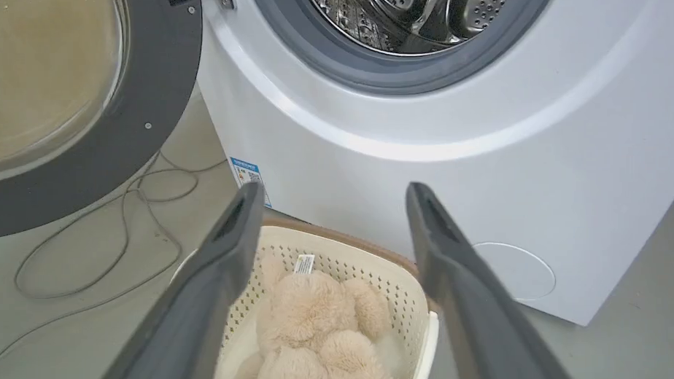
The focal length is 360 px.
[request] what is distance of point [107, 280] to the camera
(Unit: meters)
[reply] roughly 0.666m
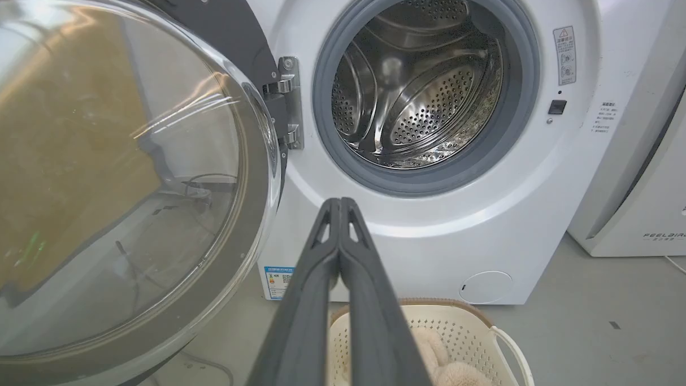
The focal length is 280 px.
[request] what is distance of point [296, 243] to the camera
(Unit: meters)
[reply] roughly 0.546m
